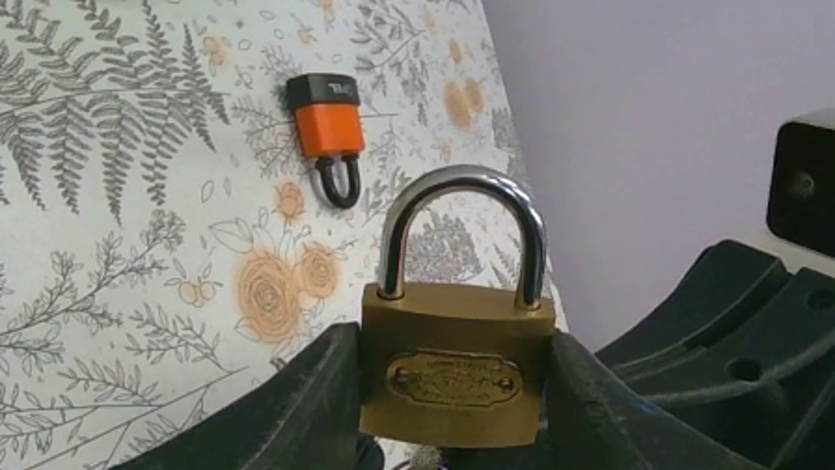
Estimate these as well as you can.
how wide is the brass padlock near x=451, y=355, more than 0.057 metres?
No
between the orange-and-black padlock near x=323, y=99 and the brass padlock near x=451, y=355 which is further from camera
The orange-and-black padlock
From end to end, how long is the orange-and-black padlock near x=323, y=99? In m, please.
0.069 metres
